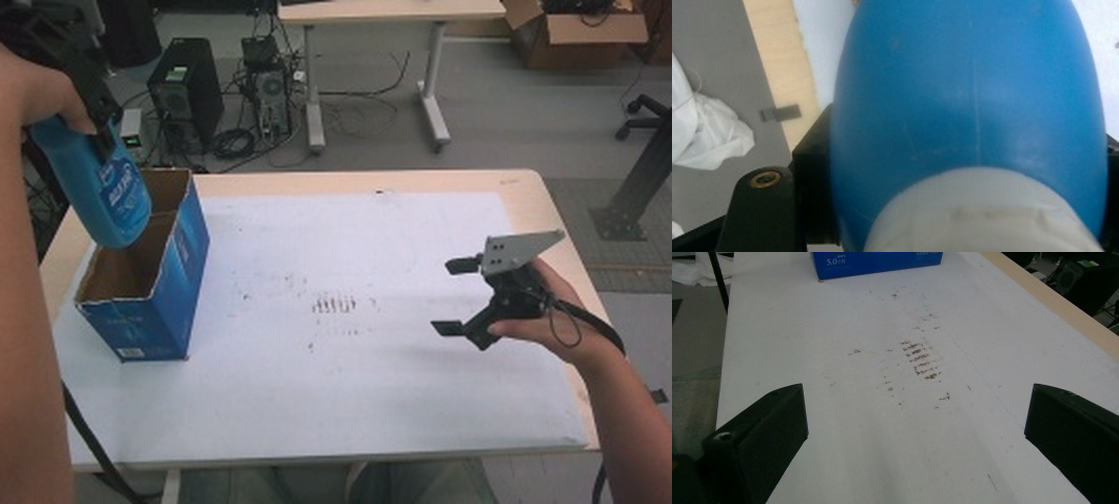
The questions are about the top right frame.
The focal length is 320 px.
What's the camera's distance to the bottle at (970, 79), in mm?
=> 64 millimeters
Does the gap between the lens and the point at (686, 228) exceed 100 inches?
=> no
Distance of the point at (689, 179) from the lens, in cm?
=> 138 centimeters
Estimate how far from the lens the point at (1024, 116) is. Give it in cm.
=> 6 centimeters
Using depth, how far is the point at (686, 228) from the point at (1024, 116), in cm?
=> 175 centimeters
